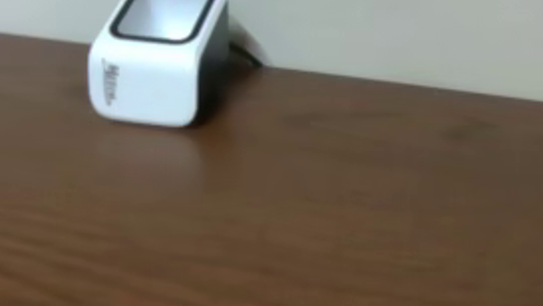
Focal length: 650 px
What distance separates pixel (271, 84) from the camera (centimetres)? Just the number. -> 60.3
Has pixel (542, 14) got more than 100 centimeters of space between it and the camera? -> No.
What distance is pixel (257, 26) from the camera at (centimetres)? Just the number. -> 62.3
